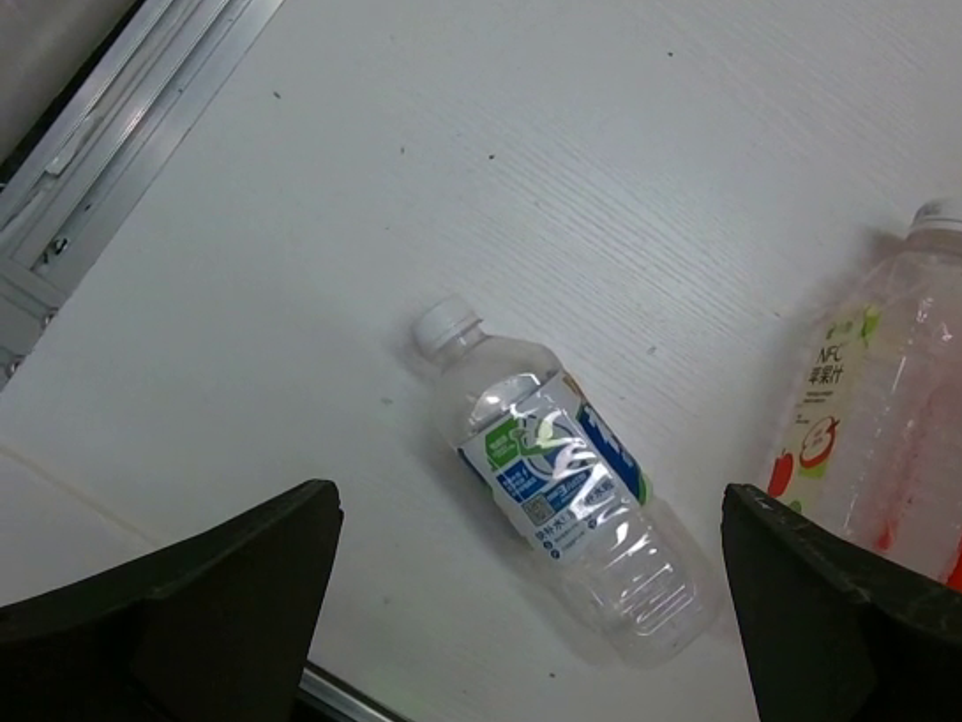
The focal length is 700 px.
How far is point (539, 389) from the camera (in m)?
0.306
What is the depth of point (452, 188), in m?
0.356
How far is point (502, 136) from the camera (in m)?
0.358
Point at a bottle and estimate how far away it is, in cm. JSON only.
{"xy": [512, 412], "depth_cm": 30.2}
